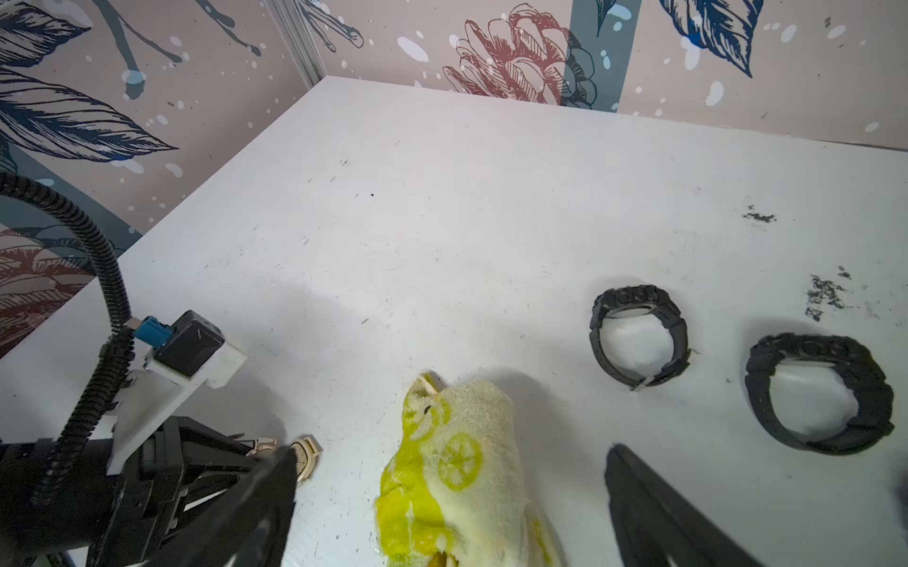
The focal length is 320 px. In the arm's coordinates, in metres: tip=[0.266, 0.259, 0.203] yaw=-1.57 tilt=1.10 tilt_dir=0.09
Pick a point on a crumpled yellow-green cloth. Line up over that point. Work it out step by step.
Crumpled yellow-green cloth: at (457, 466)
Where the gripper would land: (487, 493)
Error right in the image ≈ -0.018 m
Error up in the image ≈ 0.013 m
Image right, in the arm's axes = (cos(yaw), sin(yaw)) = (cos(-1.57), sin(-1.57)) = (0.001, -1.000)
Image up, in the arm's axes = (-sin(yaw), cos(yaw)) = (1.000, 0.001)
Move = error right × image right + error up × image up = -0.018 × (0.001, -1.000) + 0.013 × (1.000, 0.001) = (0.013, 0.018) m
Target = tip + move = (0.266, 0.259) + (0.013, 0.018) = (0.279, 0.277) m
Distance to move = √(0.013² + 0.018²) = 0.022 m
Lined up already (within 0.02 m)? 0.022 ≥ 0.02, so no
